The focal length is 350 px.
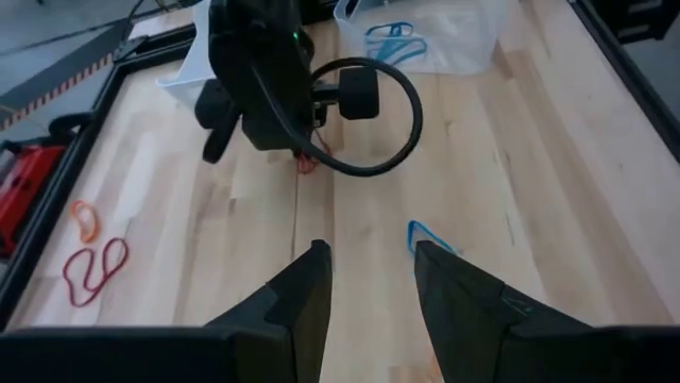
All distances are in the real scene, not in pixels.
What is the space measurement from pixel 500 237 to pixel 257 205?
260 millimetres

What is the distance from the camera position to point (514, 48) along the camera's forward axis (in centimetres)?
42.6

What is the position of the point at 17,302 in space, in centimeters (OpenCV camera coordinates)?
(-39.9, 13.2, 41.8)

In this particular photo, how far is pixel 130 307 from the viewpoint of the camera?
37.4 centimetres

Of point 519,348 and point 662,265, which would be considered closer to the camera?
point 519,348

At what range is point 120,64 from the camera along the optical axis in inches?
24.79

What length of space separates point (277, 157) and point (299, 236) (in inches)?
4.61

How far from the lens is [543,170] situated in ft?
1.092

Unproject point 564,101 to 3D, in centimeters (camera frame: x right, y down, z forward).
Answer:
(23.9, -10.0, 36.8)

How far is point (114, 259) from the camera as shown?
0.416 metres

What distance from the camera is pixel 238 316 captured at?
0.061 meters

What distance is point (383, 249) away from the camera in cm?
33.4

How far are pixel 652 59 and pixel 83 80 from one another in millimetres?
3125

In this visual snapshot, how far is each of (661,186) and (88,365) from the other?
1.319 feet

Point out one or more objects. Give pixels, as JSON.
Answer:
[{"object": "blue band", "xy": [427, 236]}]

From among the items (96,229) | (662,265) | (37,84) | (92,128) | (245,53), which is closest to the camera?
(245,53)

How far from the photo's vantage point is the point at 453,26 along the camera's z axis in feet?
1.542

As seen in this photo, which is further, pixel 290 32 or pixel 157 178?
pixel 157 178
